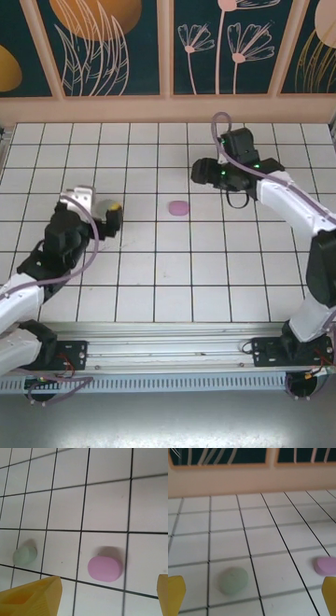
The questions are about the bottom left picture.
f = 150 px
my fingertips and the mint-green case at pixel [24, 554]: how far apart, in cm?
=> 29.8 cm
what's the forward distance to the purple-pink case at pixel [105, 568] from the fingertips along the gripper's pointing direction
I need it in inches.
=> 4.6 in
